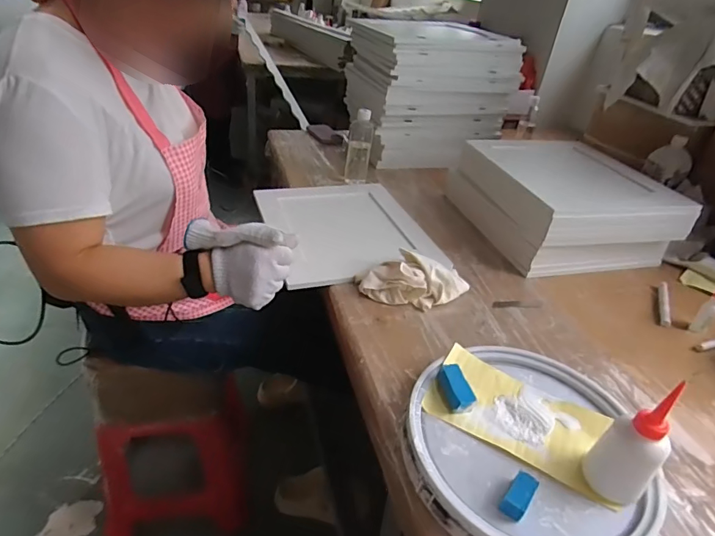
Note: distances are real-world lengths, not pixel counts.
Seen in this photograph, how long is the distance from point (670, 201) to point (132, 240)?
1.001 m

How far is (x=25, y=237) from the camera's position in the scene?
1.840 ft

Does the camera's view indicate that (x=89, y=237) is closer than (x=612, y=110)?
Yes

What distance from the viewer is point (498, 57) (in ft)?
3.949

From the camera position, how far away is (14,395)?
4.659 ft

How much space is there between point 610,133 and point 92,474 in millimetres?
1769

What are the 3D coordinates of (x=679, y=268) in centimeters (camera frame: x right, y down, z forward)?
(68.5, 0.2, 97.4)

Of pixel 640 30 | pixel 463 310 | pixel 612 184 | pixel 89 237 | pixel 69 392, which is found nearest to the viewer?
pixel 89 237

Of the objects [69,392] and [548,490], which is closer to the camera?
[548,490]

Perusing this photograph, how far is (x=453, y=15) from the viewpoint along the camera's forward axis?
7.874 ft

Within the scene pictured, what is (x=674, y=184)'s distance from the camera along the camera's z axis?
105.4cm

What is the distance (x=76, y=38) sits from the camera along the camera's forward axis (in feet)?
1.853

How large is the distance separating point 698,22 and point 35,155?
1.281 m

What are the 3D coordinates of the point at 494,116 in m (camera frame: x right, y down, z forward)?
(0.395, -0.437, 1.304)

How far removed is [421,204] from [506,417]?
651 millimetres

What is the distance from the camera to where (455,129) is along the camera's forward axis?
1.307 m

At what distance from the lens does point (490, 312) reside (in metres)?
0.795

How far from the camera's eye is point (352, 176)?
1.166m

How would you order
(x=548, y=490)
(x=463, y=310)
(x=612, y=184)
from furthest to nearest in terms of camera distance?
1. (x=612, y=184)
2. (x=463, y=310)
3. (x=548, y=490)

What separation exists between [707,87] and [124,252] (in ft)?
4.090

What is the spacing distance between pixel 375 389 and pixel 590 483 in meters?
0.275

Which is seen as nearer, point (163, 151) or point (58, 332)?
point (163, 151)

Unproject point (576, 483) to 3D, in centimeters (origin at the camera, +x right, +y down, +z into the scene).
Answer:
(25.1, 24.8, 52.3)
